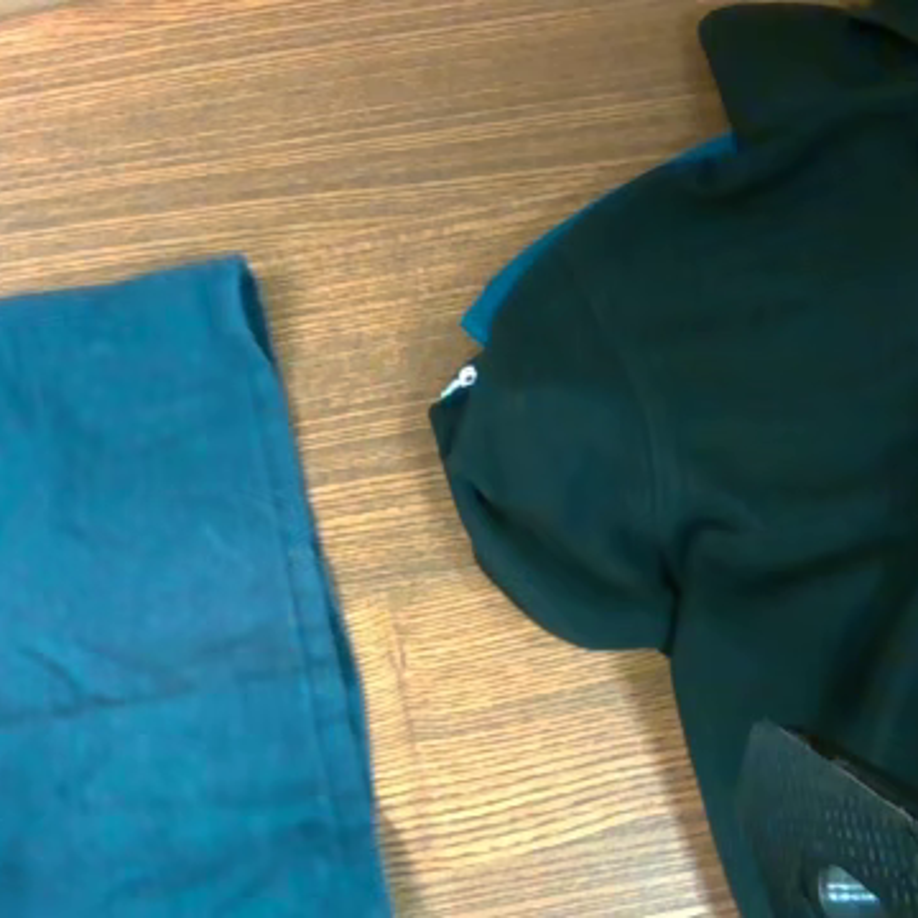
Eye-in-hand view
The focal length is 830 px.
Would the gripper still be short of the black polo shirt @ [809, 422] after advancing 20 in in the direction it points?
No.
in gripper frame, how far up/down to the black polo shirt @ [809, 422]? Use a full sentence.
The up/down move of the end effector in its own frame that lines it up with the black polo shirt @ [809, 422] is 1.7 in down.
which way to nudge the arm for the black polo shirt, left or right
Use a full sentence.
In this image, the black polo shirt sits on the gripper's right.
